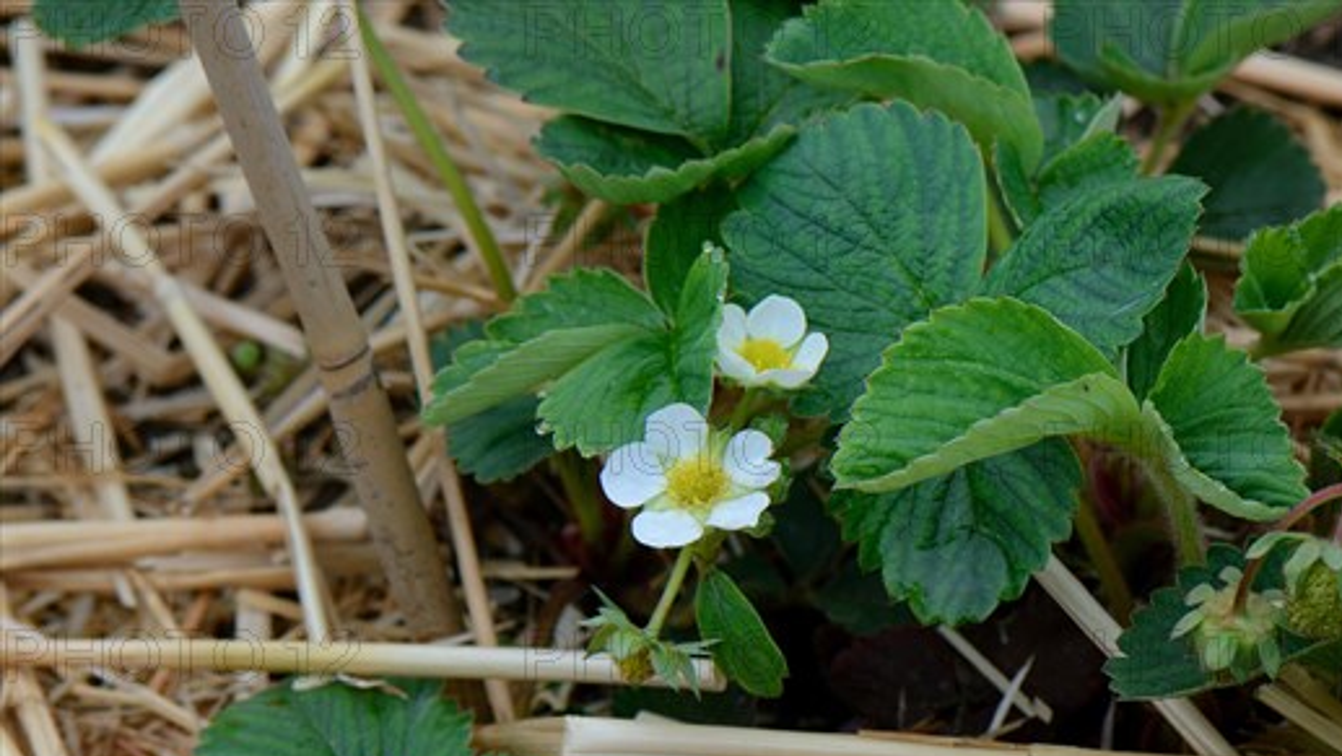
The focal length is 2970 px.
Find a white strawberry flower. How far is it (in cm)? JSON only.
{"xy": [689, 479], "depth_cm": 46.4}
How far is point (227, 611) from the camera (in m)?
0.570
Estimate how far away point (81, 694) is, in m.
0.548
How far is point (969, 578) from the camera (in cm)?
46.0
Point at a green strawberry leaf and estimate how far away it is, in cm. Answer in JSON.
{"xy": [1062, 393], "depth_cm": 42.5}
